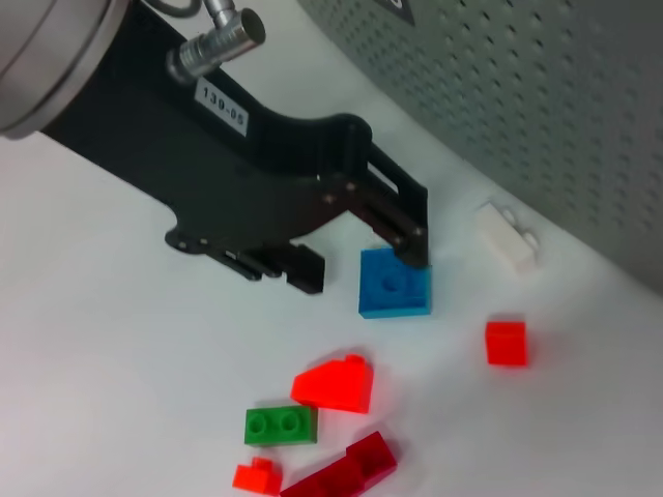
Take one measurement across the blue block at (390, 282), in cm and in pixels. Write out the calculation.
Actual span ≈ 3.3 cm
Opposite edges: (359, 282), (430, 282)
Apparent span = 430 - 359 = 71 px
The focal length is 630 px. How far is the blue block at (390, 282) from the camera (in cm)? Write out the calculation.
Depth = focal length · actual span / apparent span = 630 · 3.3 / 71 = 29.3 cm
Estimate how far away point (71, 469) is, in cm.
31.8
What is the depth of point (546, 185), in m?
0.247
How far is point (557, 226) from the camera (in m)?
0.279
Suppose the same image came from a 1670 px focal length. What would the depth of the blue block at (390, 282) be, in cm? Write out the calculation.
Depth = focal length · actual span / apparent span = 1670 · 3.3 / 71 = 77.6 cm
